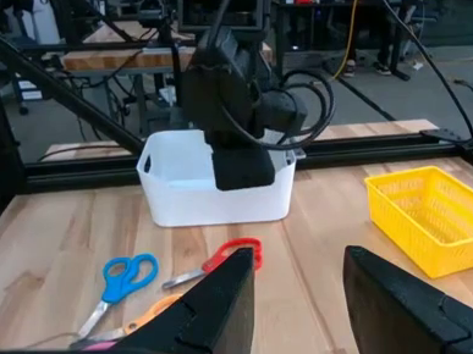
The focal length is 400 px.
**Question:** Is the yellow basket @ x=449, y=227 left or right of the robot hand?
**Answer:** Right.

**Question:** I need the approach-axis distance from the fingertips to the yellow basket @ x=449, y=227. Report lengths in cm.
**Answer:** 36.0 centimetres.

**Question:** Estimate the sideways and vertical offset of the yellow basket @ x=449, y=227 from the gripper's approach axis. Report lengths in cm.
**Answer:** 21.5 centimetres right, 15.2 centimetres down.

